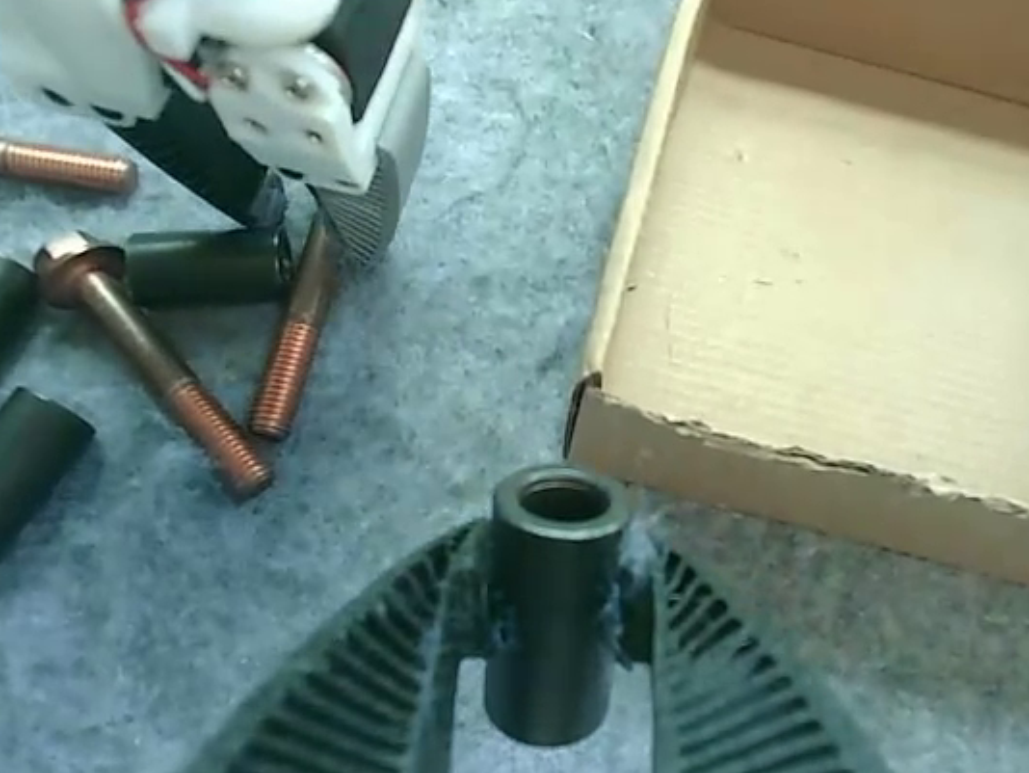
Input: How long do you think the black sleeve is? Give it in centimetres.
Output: 3.9 centimetres.
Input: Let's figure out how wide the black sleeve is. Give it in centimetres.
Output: 1.7 centimetres.
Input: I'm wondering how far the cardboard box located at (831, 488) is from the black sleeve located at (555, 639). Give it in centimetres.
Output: 8.2 centimetres.
